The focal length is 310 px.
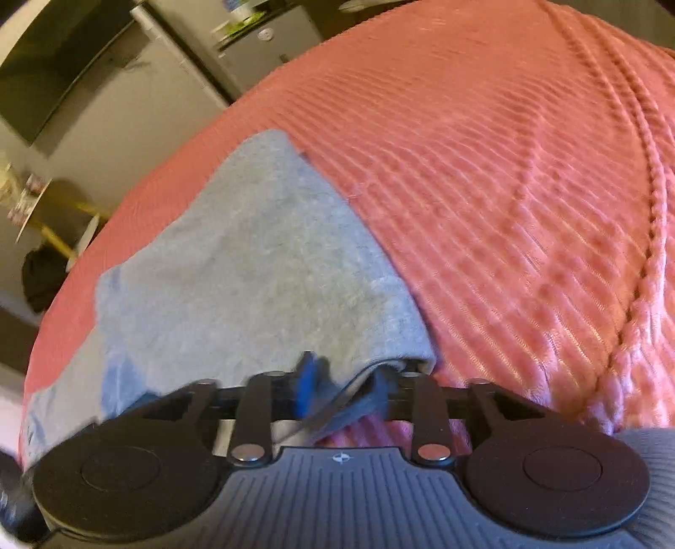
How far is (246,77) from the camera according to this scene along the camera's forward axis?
1.087m

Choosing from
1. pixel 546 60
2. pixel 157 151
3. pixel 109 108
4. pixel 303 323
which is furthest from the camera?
pixel 157 151

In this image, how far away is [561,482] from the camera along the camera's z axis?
0.042 meters

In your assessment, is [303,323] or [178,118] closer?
[303,323]

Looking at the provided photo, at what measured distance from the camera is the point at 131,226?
45.8 cm

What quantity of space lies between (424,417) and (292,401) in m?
0.040

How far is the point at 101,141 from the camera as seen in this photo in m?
1.275

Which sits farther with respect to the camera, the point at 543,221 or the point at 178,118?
the point at 178,118

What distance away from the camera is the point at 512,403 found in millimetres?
75

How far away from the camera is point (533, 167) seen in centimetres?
18.0

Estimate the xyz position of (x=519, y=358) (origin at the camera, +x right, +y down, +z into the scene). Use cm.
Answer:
(8.7, 3.4, 13.7)

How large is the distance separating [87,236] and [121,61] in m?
1.044

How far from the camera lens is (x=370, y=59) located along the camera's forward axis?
36.3 centimetres

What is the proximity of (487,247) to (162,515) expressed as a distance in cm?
19.0

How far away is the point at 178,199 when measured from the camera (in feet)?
1.318

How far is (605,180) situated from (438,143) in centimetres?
13.8

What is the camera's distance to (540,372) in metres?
0.129

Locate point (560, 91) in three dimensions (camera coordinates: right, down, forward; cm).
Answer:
(20.6, -18.8, 20.3)

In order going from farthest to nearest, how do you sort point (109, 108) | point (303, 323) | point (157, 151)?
point (157, 151), point (109, 108), point (303, 323)

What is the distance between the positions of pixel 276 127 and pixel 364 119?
0.134 m

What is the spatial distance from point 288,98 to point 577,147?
383mm

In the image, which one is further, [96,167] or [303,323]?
[96,167]

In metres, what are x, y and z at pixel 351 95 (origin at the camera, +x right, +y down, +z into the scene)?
(0.009, -0.231, 0.328)
